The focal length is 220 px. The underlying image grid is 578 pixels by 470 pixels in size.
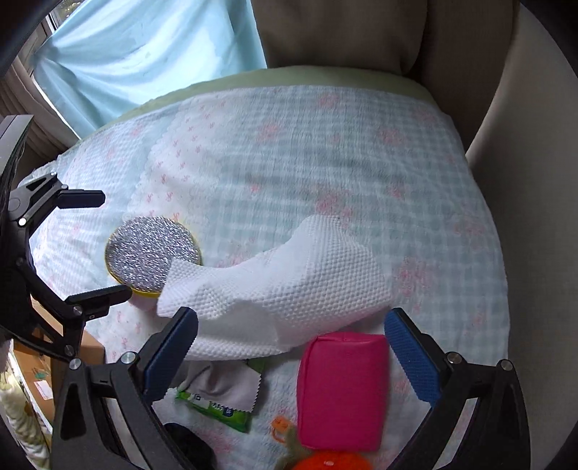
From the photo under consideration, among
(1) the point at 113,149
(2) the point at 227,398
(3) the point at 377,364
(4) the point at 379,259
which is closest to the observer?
(3) the point at 377,364

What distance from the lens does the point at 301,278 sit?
0.584ft

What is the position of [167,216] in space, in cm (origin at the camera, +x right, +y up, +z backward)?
(-17.9, 4.5, -28.7)

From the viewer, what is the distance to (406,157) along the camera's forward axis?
24.9cm

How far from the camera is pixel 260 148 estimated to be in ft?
0.966

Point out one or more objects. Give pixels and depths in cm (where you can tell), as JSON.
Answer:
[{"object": "grey cloth swatch", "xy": [220, 383], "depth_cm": 17.4}, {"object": "magenta pouch", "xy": [343, 391], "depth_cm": 14.5}, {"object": "white cloth", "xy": [289, 282], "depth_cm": 17.7}, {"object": "pale blue curtain", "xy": [145, 54]}, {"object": "green-and-white wrapper", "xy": [217, 409], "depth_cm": 16.7}]

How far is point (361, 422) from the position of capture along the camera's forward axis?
0.420ft

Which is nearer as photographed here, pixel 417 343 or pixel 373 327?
pixel 417 343

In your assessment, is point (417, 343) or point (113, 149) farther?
point (113, 149)

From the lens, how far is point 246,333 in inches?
6.94

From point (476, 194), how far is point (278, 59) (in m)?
0.534

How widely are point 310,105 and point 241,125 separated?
118mm

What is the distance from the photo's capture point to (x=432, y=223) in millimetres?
214

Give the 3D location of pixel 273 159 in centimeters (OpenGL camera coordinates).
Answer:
(-2.1, 11.7, -28.2)

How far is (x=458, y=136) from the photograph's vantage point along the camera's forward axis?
10.17 inches

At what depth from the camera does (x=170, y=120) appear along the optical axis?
38.4cm

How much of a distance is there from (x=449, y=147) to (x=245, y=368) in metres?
0.385

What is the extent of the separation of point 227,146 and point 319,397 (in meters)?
0.342
